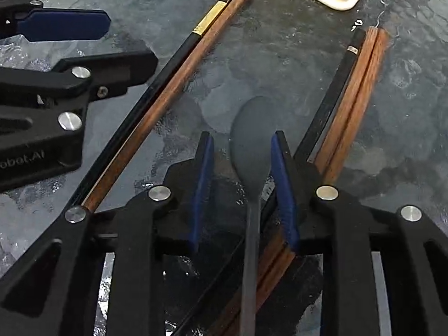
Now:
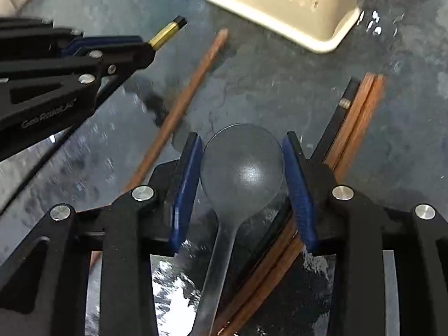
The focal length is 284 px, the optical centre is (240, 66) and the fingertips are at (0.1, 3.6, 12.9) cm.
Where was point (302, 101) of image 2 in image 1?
[323, 52]
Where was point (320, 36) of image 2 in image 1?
out of view
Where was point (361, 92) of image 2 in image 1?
[367, 41]
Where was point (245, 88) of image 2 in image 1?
[264, 38]
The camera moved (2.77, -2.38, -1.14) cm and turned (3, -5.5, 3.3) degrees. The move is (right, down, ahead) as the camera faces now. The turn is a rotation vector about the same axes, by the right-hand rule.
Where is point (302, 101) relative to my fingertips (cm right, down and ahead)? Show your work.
Match in image 1: (323, 52)
Lens distortion: small
With the camera's turn undone = (323, 52) rotated by (-3, 5.5, -3.3) degrees = (353, 61)
Parallax in x = 353 - 302 = 51 px
Pixels from centre = 353 - 240 = 113 px
Depth = (focal length × move right - pixels from centre × move ahead) / parallax = (284 × 2.77 - 113 × (-1.14)) / 51 = (786.68 - (-128.82)) / 51 = 915.5 / 51 = 18.0 cm
Right of the camera = (x - centre x) × depth / focal length = (302 - 240) × 18.0 / 284 = 3.9 cm
Down from the camera = (y - centre y) × depth / focal length = (101 - 66) × 18.0 / 284 = 2.2 cm
Offset = (right, down, depth) - fingertips = (3.9, 2.2, 18.0) - (0.1, 3.6, 12.9) = (3.8, -1.4, 5.1) cm
Would the fingertips close on that exact spot? no
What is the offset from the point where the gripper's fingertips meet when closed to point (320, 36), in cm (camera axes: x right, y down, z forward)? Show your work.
Match in image 1: out of view, so can't triangulate
Estimated depth ≈ 19.0 cm
Right of the camera = (x - centre x) × depth / focal length = (320 - 240) × 19.0 / 284 = 5.4 cm
Down from the camera = (y - centre y) × depth / focal length = (36 - 66) × 19.0 / 284 = -2.0 cm
Offset = (right, down, depth) - fingertips = (5.4, -2.0, 19.0) - (0.1, 3.6, 12.9) = (5.3, -5.6, 6.1) cm
Would the fingertips close on that exact spot? no
